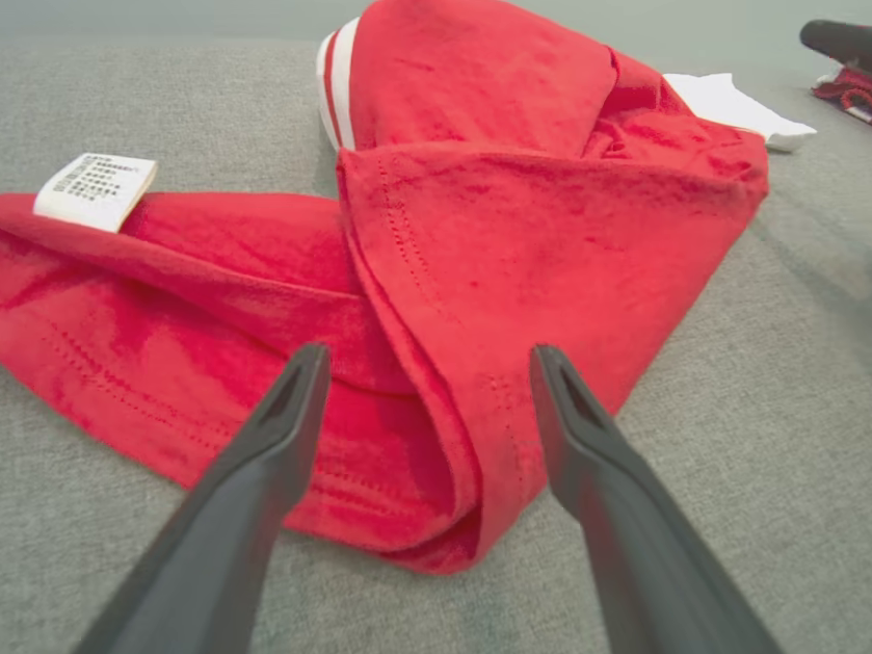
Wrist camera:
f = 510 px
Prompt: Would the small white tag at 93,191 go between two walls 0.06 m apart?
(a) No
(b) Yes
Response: (b)

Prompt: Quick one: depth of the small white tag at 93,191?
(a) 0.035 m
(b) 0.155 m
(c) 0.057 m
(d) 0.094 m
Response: (b)

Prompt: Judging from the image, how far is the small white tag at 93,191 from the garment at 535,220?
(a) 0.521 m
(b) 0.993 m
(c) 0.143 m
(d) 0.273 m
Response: (c)

